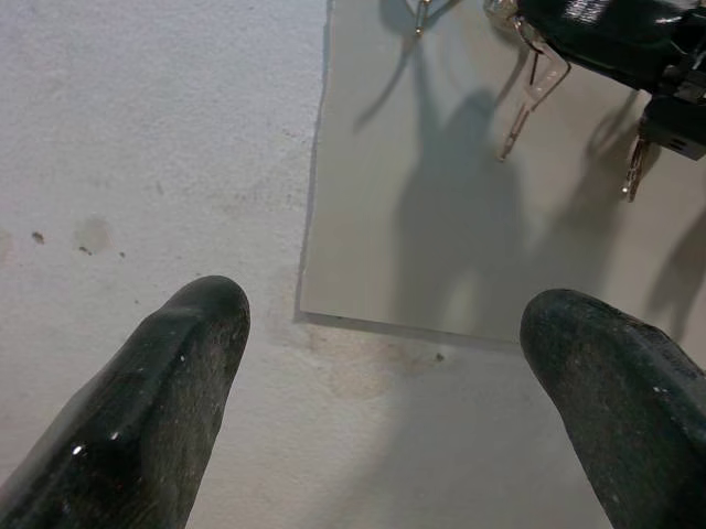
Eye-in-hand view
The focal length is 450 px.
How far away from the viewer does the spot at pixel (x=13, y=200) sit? 11.4 in
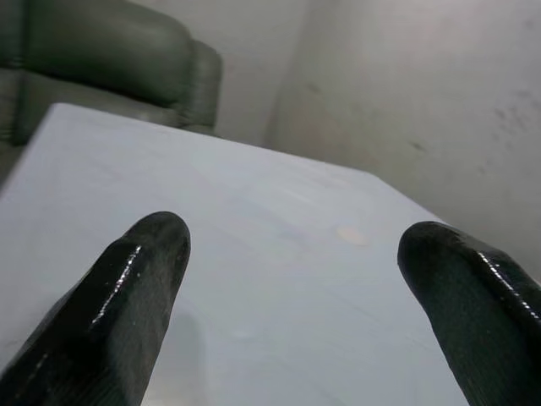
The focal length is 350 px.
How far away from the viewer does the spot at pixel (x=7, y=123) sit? 37.9 in
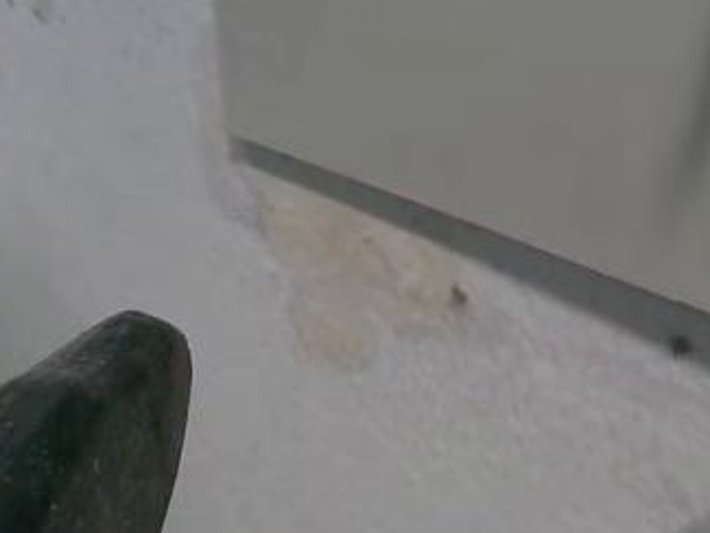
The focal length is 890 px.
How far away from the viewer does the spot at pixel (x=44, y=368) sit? 3.2 in
